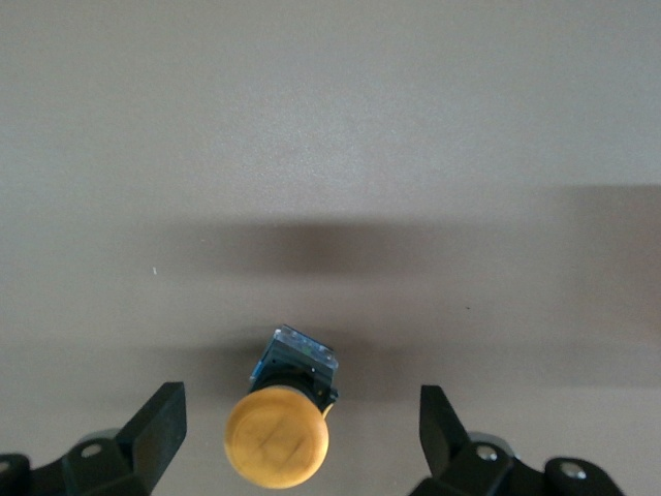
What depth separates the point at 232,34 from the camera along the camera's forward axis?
201mm

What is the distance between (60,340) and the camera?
222 millimetres

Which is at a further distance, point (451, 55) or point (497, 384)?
point (497, 384)

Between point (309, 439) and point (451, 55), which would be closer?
point (309, 439)

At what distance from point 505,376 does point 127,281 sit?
216mm

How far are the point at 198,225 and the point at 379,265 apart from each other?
0.324 ft

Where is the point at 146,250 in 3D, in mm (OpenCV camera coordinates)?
(-101, 1, 215)

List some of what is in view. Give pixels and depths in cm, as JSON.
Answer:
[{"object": "yellow button", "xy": [281, 426], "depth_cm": 14.2}]

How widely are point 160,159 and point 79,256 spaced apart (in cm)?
7.0

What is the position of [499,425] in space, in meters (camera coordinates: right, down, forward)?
(0.095, 0.100, 0.226)

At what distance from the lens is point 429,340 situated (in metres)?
0.220

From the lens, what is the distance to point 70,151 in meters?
0.208

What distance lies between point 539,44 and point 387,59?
0.077 meters

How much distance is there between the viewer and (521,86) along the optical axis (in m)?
0.203

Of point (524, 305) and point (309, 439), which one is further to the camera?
point (524, 305)

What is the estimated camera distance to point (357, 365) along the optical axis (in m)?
0.222

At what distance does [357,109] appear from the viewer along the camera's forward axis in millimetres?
205

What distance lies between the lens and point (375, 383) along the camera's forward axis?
0.734 feet
